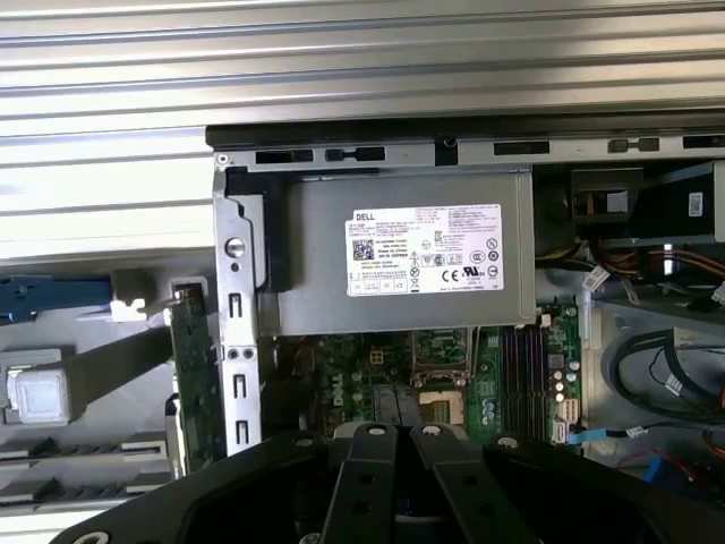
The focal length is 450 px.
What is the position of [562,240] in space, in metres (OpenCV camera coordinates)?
(0.165, -0.030, 0.371)

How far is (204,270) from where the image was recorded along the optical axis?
374mm

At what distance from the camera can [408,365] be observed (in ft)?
1.21

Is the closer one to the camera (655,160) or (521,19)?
(655,160)

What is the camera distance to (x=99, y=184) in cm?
37.3

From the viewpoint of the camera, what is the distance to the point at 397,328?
225 millimetres

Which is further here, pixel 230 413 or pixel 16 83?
pixel 16 83

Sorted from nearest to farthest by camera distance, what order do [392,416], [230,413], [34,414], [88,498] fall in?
[392,416] → [230,413] → [34,414] → [88,498]

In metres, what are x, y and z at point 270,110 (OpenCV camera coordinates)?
(-0.078, -0.139, 0.371)

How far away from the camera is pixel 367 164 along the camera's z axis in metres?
0.21

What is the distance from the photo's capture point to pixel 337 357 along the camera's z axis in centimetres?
36.7

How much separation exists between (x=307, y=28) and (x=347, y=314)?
0.27 metres

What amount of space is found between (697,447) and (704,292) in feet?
0.46

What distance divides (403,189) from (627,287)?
0.713ft

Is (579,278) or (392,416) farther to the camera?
(579,278)

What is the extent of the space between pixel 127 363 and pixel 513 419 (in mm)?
301

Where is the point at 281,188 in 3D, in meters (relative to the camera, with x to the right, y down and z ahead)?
(-0.040, -0.043, 0.217)

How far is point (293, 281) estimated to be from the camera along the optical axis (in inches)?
8.76

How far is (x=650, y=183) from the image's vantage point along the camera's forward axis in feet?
0.89

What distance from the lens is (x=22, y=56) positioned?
1.208 ft

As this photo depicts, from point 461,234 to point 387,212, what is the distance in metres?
0.04

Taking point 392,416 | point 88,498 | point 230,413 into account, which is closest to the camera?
point 392,416

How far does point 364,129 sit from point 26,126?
33.0cm
